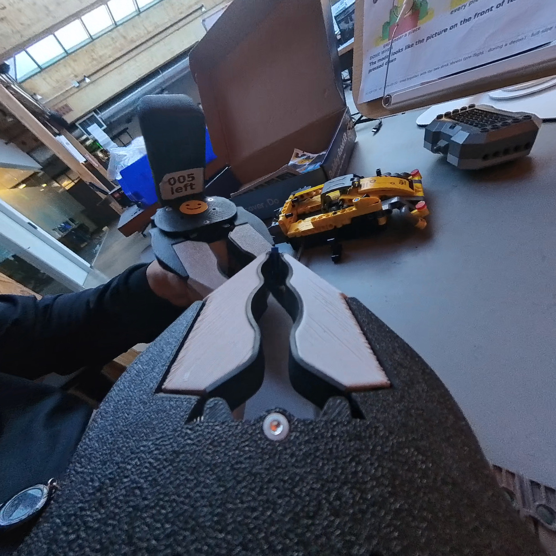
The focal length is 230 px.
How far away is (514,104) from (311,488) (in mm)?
442

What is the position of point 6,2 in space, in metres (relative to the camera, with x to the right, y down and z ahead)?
(-3.630, -3.680, 3.115)

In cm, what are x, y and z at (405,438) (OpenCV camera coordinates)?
(2.9, 3.7, 5.3)

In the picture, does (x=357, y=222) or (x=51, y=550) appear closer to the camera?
(x=51, y=550)

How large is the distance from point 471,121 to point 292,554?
337 mm

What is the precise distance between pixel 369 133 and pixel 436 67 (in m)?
0.20

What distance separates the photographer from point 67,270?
3874mm

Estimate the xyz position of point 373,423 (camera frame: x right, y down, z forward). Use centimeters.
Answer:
(2.3, 3.5, 5.6)

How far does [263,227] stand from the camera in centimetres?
21.3

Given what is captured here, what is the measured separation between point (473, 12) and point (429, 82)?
0.06 m

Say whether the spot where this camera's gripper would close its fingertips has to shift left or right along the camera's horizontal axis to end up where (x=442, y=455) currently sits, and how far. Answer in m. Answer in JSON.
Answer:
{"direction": "right", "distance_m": 0.036}

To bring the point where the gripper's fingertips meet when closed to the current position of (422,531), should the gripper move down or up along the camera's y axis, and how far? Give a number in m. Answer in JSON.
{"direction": "down", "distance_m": 0.056}

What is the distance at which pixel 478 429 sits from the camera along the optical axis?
117mm

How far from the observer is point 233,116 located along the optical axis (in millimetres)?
566

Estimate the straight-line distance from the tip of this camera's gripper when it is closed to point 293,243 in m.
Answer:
0.14

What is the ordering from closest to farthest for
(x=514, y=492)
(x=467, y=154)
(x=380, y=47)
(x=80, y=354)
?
(x=514, y=492) < (x=467, y=154) < (x=380, y=47) < (x=80, y=354)

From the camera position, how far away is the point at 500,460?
10.7cm

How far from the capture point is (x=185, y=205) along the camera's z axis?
0.734 ft

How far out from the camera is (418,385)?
0.06 meters

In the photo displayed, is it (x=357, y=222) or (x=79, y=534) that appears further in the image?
(x=357, y=222)

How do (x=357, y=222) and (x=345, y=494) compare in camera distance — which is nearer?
(x=345, y=494)

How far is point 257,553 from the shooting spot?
0.119 ft

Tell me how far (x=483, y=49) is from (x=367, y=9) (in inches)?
6.51

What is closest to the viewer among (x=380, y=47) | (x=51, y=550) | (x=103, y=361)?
(x=51, y=550)

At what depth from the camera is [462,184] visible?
0.780ft

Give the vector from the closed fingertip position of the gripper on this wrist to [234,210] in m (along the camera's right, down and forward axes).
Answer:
(-0.041, -0.050, 0.069)

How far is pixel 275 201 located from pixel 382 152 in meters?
0.19
